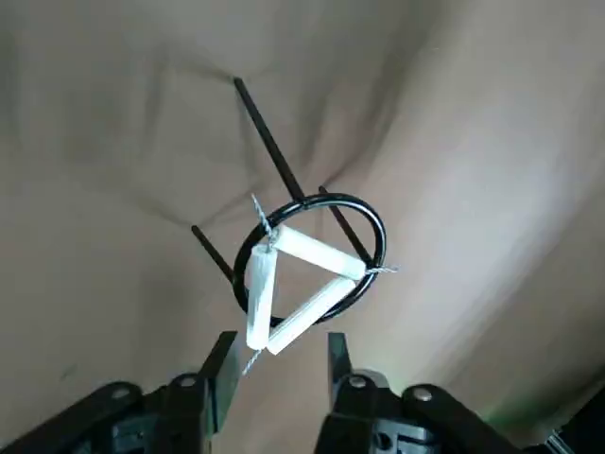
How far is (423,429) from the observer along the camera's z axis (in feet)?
0.31

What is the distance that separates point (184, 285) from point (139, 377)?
4.68 inches

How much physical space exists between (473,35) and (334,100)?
125 mm

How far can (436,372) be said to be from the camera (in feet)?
1.95

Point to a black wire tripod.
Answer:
(383,230)

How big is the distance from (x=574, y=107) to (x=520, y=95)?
85 mm

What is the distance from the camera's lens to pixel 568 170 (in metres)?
0.43

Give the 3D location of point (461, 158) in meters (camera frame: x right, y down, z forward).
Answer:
(0.153, -0.072, 0.354)

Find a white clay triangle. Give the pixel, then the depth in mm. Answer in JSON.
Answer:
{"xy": [317, 316], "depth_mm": 185}

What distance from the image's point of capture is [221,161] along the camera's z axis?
0.872ft

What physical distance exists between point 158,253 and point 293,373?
0.24 m

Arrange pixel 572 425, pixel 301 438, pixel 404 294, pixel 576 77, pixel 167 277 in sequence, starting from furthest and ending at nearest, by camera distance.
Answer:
pixel 572 425 > pixel 301 438 > pixel 404 294 > pixel 576 77 > pixel 167 277

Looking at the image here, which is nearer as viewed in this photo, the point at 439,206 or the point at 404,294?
the point at 439,206

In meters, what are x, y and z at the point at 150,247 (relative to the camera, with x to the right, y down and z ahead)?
(-0.118, 0.012, 0.282)

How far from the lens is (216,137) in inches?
10.05

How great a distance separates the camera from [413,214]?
371mm

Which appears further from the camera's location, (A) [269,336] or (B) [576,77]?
(B) [576,77]

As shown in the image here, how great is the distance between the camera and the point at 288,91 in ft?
0.84

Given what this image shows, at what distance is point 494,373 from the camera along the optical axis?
690 millimetres
